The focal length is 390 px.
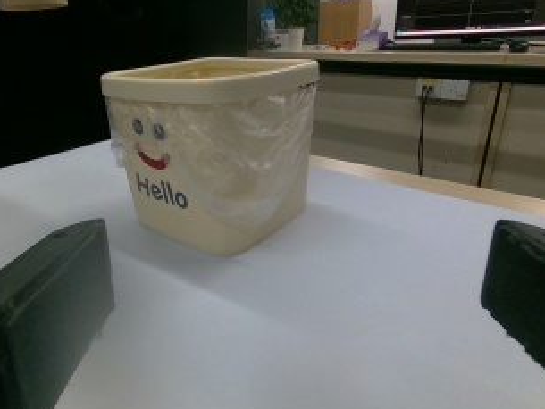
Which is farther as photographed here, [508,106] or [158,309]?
[508,106]

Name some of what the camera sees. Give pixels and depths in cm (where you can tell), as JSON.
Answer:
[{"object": "clear plastic liner", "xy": [258, 149]}, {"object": "bin", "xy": [213, 172], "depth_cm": 29.9}]

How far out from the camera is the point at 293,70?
1.069ft

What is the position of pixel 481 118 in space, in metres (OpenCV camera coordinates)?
(0.732, -0.301, 1.380)

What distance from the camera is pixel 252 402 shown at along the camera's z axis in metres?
0.201

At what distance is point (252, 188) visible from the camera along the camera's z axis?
1.038 ft

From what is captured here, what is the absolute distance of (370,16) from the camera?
2139mm

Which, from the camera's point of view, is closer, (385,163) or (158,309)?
(158,309)

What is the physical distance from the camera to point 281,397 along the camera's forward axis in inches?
8.02

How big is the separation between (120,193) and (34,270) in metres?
0.425

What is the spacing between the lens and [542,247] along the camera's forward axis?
0.079 meters

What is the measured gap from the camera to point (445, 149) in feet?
4.864

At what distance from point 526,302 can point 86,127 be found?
100.8 cm

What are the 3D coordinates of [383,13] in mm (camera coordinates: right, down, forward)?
(586, -1014, 2075)

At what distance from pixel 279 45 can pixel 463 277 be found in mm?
1954

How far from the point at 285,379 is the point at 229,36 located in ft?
4.002

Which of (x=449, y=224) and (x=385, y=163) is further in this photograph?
(x=385, y=163)

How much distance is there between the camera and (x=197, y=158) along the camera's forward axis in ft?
0.972
